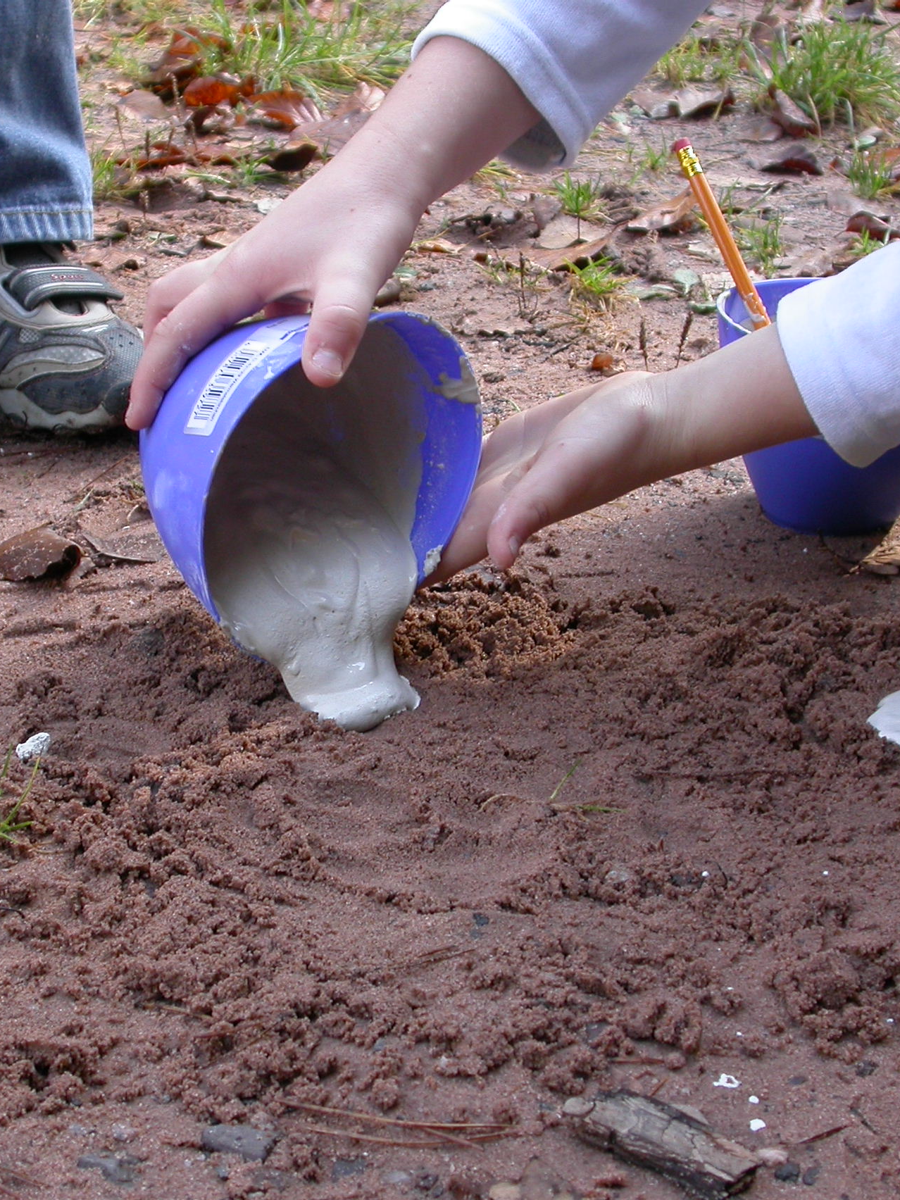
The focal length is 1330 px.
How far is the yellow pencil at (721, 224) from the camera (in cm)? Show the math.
Opposite edges: (679, 139), (764, 326)
Physical size across the line of sight ≈ 32.7 cm
Size in the image = sqrt((764 - 679)^2 + (326 - 139)^2) = 205 px
Distance = focal length * physical size / size in the image = 1330 * 32.7 / 205 = 212.2 cm
